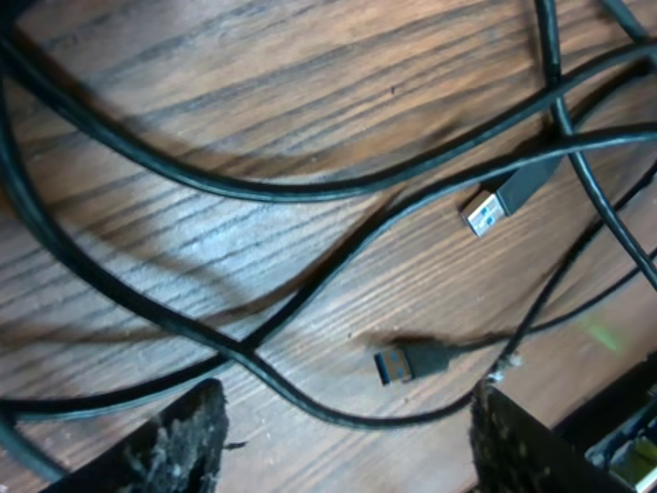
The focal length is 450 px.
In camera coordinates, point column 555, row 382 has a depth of 29.9 cm.
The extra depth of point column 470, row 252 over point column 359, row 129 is 5.3 cm.
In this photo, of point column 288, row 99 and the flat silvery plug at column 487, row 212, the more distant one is the flat silvery plug at column 487, row 212.
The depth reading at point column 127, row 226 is 10.1 cm.
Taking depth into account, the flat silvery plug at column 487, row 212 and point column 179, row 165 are 9.9 cm apart.
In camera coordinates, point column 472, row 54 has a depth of 11.7 cm.
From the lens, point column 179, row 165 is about 9.8 cm away.
